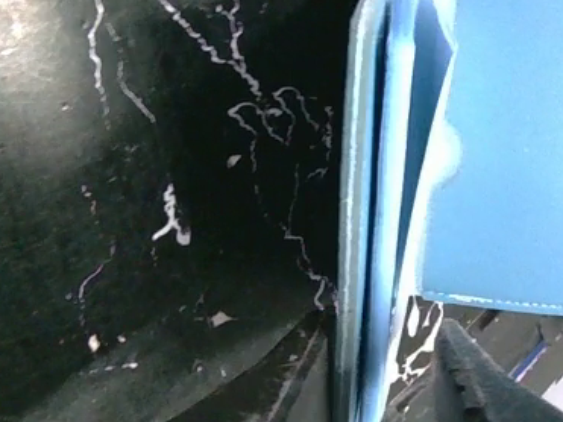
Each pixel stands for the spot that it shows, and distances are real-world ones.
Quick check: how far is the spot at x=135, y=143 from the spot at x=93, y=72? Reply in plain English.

About 17 millimeters, straight-line.

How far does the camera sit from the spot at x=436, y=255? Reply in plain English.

The camera is 200 millimeters from the spot at x=436, y=255.

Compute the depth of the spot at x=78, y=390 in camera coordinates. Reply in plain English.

Estimated at 150 millimeters.

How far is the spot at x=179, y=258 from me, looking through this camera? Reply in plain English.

Its depth is about 157 millimeters.

